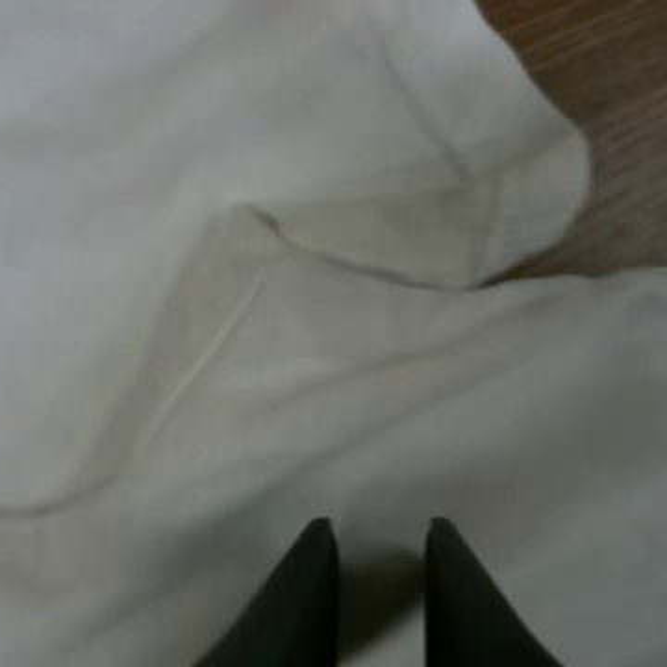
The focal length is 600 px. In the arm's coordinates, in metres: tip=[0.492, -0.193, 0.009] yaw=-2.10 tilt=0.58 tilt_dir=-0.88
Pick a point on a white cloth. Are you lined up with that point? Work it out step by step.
White cloth: at (160, 210)
Going straight down, the gripper lands at: (364, 527)
Error right in the picture ≈ -0.036 m
Error up in the picture ≈ 0.056 m
Picture right, in the arm's axes = (cos(yaw), sin(yaw)) = (cos(-2.10), sin(-2.10)) = (-0.505, -0.863)
Picture up, in the arm's axes = (-sin(yaw), cos(yaw)) = (0.863, -0.505)
Move = error right · picture right + error up · picture up = -0.036 · (-0.505, -0.863) + 0.056 · (0.863, -0.505) = (0.067, 0.003) m
Goal = tip + move = (0.492, -0.193) + (0.067, 0.003) = (0.559, -0.190) m
Distance to move = √(0.067² + 0.003²) = 0.067 m
Lined up (within 0.02 m)? 0.067 ≥ 0.02, so no
